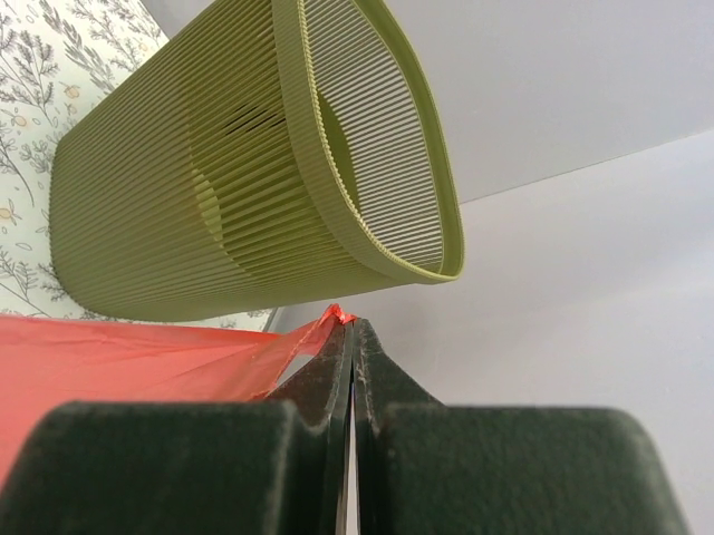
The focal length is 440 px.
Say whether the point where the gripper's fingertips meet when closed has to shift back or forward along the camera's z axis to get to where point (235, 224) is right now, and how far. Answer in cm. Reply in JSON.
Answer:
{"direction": "forward", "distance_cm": 12.0}

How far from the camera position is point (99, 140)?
0.35 meters

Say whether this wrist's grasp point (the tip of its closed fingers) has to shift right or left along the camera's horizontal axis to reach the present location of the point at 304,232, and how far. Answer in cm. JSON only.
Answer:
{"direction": "left", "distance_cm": 3.0}

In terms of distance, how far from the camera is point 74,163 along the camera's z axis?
1.211 ft

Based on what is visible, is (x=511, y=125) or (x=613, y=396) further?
(x=511, y=125)

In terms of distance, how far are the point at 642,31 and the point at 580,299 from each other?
1.061ft

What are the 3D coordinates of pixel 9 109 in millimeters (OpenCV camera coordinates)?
(-302, -141, 376)

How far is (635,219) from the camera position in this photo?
1.653ft

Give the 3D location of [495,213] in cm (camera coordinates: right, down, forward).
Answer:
(19.7, -8.4, 62.4)

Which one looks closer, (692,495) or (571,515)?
(571,515)

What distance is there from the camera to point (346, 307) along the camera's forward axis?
2.027 ft

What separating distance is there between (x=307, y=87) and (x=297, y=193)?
54mm

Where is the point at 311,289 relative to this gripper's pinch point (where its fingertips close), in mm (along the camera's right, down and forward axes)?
(-31, -7, 166)

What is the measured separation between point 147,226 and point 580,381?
38.3 centimetres

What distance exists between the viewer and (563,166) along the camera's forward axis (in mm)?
616

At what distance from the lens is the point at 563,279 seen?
1.599 feet

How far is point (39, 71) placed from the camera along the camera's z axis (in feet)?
1.33

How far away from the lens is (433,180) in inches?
17.64

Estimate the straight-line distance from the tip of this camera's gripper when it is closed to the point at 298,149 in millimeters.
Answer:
117

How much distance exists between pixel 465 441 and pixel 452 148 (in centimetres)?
63.5

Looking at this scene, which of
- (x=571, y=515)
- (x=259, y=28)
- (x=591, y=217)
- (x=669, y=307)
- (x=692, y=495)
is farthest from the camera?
(x=591, y=217)

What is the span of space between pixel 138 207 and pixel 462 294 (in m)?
0.37

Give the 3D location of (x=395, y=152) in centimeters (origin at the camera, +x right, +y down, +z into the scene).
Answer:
(4.0, -12.8, 46.6)

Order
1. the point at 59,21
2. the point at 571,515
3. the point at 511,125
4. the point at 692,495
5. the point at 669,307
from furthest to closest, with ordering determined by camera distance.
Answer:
the point at 511,125, the point at 59,21, the point at 669,307, the point at 692,495, the point at 571,515

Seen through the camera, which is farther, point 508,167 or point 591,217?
point 508,167

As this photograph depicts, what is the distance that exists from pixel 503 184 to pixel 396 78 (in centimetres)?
28.1

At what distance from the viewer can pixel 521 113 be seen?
22.80 inches
